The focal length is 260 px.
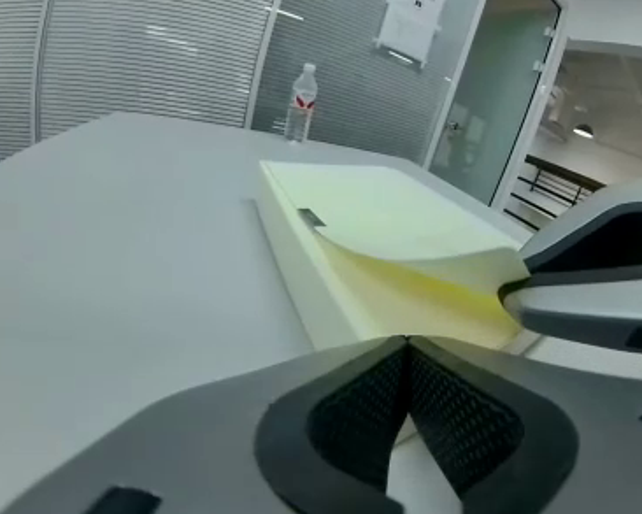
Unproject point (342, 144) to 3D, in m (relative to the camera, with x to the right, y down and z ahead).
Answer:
(0.097, -0.602, 1.352)

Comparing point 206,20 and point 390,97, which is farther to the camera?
point 390,97

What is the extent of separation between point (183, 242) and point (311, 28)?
1236mm

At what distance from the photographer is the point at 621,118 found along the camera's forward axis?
6.448ft

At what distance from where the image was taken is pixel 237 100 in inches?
43.12

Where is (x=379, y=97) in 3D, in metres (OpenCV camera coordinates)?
(0.273, -0.848, 1.221)

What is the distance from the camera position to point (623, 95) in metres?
1.637

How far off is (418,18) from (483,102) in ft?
2.688

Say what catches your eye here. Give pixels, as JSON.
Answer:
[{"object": "cover", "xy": [430, 265]}]

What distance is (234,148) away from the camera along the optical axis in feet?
1.837

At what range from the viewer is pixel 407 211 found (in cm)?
28.3

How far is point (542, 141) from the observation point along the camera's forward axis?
11.106ft

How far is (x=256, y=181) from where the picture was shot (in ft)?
1.393

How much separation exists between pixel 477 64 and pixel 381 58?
0.782 metres

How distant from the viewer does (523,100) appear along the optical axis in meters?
1.424

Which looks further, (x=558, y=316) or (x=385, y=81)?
(x=385, y=81)

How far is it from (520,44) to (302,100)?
1915 mm
